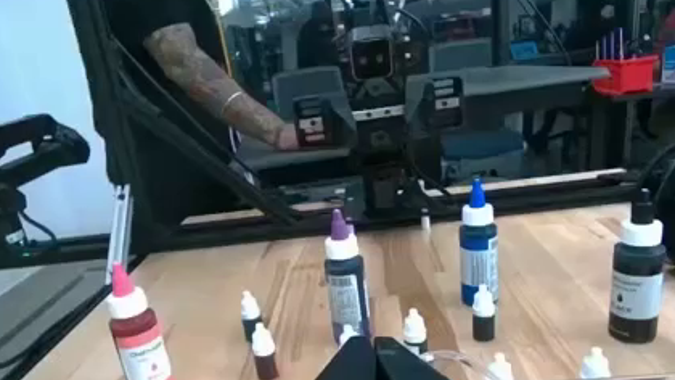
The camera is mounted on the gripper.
1. If the small purple bottle at (344, 263) is dragged toward the blue dropper bottle at (476, 211), which side of the small purple bottle at (344, 263) trails, right or left?
Left.
2. Would a robot be mistaken if it reported that the blue dropper bottle at (476, 211) appears left of the small purple bottle at (344, 263) in the camera image?
Yes.
